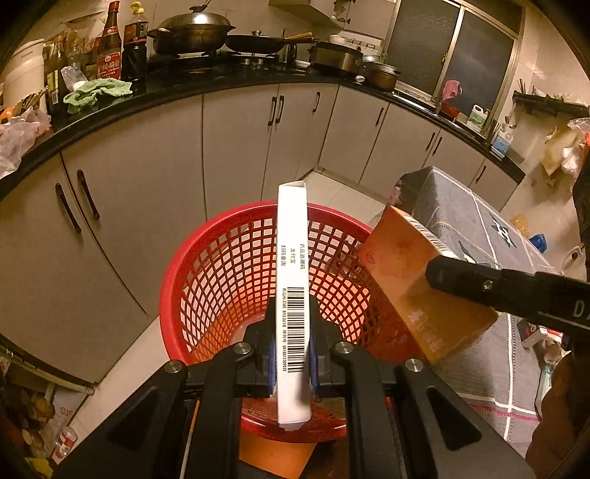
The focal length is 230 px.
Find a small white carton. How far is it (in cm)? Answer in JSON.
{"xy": [294, 401], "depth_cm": 7.7}
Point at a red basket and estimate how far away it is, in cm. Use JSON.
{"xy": [220, 276], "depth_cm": 21.8}
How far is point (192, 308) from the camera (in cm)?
17.0
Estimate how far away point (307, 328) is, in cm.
8.9
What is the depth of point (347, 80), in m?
1.22
